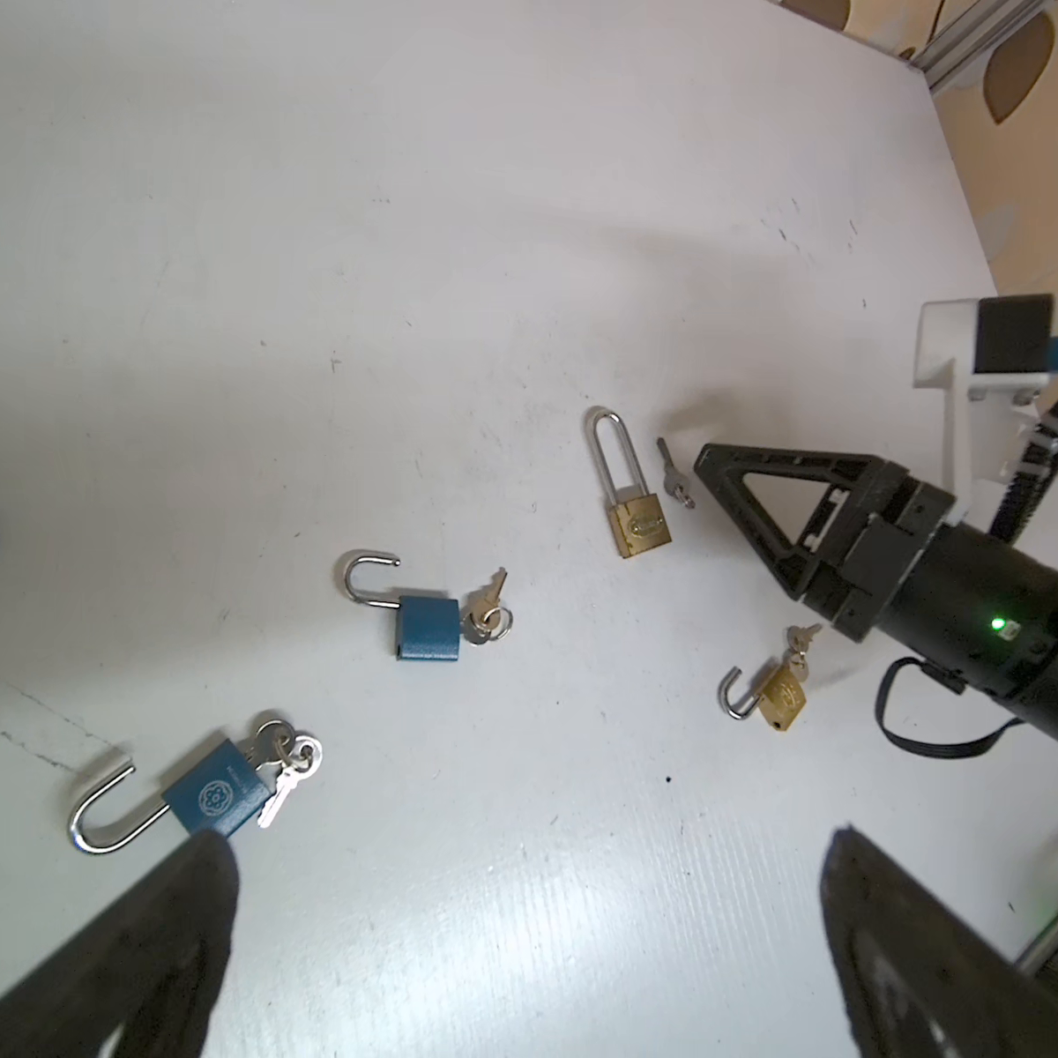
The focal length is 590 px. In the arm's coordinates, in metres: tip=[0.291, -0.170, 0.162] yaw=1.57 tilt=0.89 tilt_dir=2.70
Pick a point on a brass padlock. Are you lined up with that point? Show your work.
Brass padlock: pixel (636, 516)
Spot straight below the gripper: (334, 795)
Gap right in the picture ≈ 0.134 m
Gap up in the picture ≈ 0.118 m
Picture right, in the arm's axes = (cos(yaw), sin(yaw)) = (cos(1.57), sin(1.57)) = (0.001, 1.000)
Picture up, in the arm's axes = (-sin(yaw), cos(yaw)) = (-1.000, 0.001)
Move = gap right × picture right + gap up × picture up = 0.134 × (0.001, 1.000) + 0.118 × (-1.000, 0.001) = (-0.118, 0.134) m
New position = tip + move = (0.291, -0.170) + (-0.118, 0.134) = (0.173, -0.036) m
Distance to move = √((-0.118)² + 0.134²) = 0.179 m
Lined up (within 0.02 m)? 0.179 ≥ 0.02, so no
